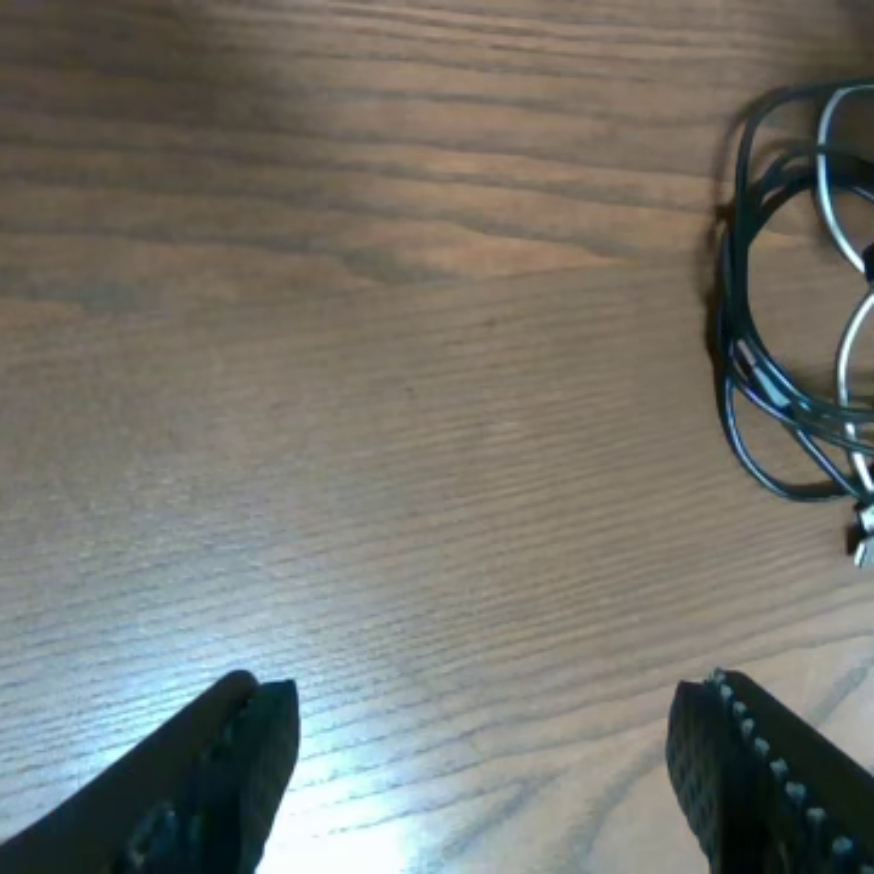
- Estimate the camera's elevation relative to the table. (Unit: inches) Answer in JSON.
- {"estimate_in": 10}
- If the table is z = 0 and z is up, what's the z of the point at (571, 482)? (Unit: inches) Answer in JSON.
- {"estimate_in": 0}
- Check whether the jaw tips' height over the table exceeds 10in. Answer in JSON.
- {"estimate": false}
